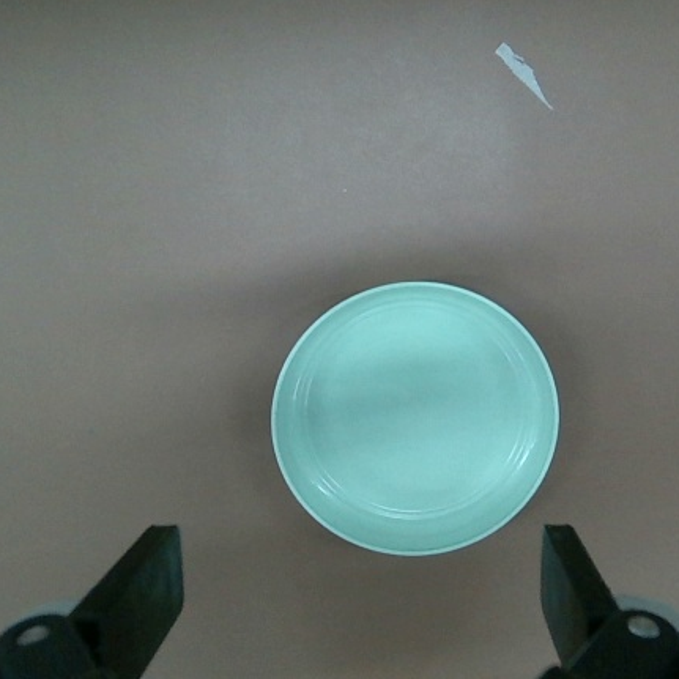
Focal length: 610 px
which direction should the robot hand go, and how much, to face the paper scrap straight on
I need it in cm. Answer in a sentence. Move 8.0 centimeters right and 20.8 centimeters up.
hmm, the round mint-green plate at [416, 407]... left of my hand or right? Tell me briefly. Easy: right.
Still short of the round mint-green plate after the jaws advance 17 centimeters straight ahead? (Y/N) Y.
Distance the end effector must still advance to draw level with the paper scrap, in cm? Tell me briefly. 26.0 centimeters.
